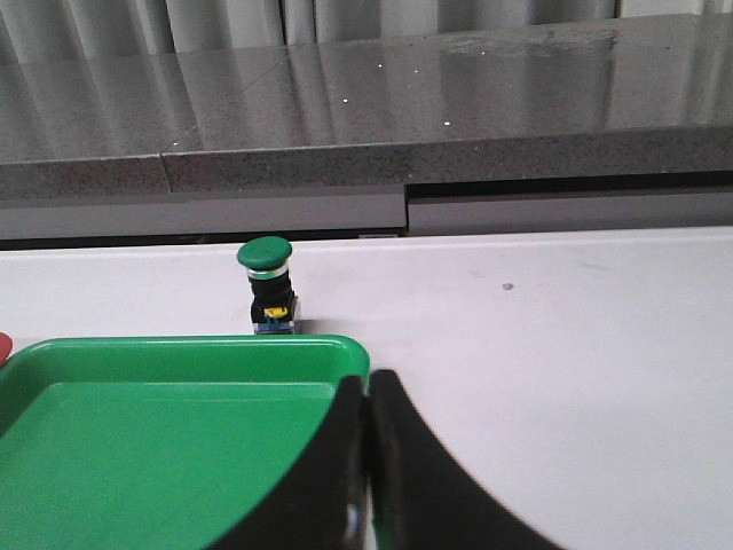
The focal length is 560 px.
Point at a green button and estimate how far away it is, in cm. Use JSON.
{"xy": [266, 252], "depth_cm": 38.7}
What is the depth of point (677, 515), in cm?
27.8
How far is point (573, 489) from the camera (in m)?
0.30
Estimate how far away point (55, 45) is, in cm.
106.6
